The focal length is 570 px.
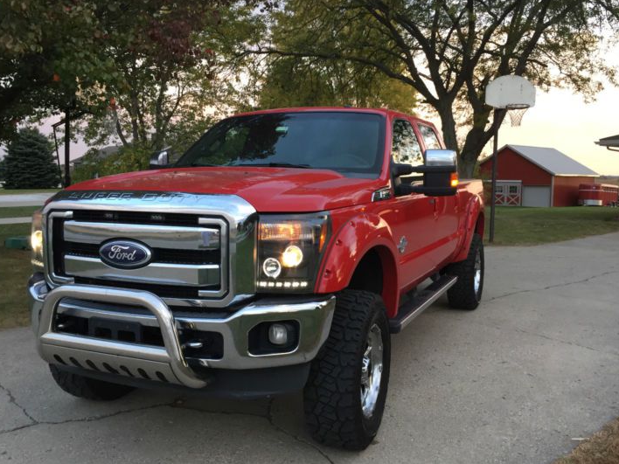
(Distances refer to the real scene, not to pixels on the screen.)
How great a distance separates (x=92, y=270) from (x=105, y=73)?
4999 millimetres

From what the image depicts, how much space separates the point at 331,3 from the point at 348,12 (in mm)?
621

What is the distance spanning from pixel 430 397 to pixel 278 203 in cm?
206

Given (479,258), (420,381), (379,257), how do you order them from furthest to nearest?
(479,258) → (420,381) → (379,257)

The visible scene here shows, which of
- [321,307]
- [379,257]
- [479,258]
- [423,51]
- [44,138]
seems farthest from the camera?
[44,138]

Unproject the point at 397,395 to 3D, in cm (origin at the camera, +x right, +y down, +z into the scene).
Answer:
(63, 117, 409)

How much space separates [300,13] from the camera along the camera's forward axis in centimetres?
1836

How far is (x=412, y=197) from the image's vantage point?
4303 millimetres

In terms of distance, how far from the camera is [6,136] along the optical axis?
12.7m

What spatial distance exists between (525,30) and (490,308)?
37.4 feet

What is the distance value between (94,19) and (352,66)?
527 inches

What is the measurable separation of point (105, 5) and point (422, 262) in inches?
234

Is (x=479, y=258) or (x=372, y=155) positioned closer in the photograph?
(x=372, y=155)

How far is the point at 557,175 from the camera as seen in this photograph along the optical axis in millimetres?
49821

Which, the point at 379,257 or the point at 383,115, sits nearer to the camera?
the point at 379,257

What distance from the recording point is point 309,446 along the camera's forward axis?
3323mm

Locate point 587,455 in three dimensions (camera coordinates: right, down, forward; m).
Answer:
(1.53, 1.23, 3.13)

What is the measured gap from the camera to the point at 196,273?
279cm

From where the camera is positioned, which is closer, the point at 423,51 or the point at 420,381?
the point at 420,381

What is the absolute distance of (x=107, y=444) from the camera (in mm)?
3346

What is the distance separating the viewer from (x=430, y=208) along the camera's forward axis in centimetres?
475

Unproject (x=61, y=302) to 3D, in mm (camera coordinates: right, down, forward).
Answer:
(-1287, 368, 2968)

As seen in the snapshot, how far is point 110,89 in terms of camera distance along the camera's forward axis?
323 inches
